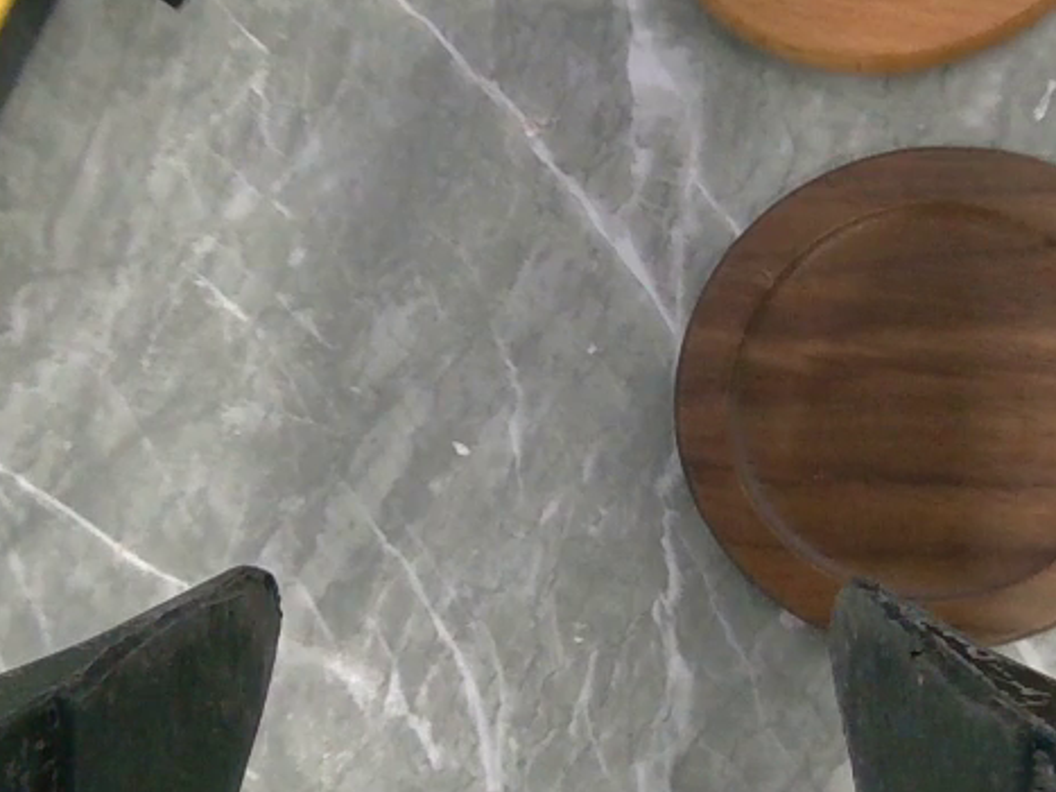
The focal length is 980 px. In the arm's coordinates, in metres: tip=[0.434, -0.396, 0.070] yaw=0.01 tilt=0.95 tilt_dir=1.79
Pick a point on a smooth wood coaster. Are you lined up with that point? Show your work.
Smooth wood coaster: pixel (939, 365)
Going straight down, the gripper lands at: (624, 567)
Error right in the image ≈ 0.059 m
Error up in the image ≈ 0.038 m
Image right, in the arm's axes = (cos(yaw), sin(yaw)) = (cos(0.01), sin(0.01)) = (1.000, 0.010)
Image up, in the arm's axes = (-sin(yaw), cos(yaw)) = (-0.010, 1.000)
Move = error right × image right + error up × image up = 0.059 × (1.000, 0.010) + 0.038 × (-0.010, 1.000) = (0.059, 0.039) m
New position = tip + move = (0.434, -0.396) + (0.059, 0.039) = (0.493, -0.357) m
Length of the move = √(0.059² + 0.039²) = 0.071 m
Lined up (within 0.02 m)? 0.071 ≥ 0.02, so no
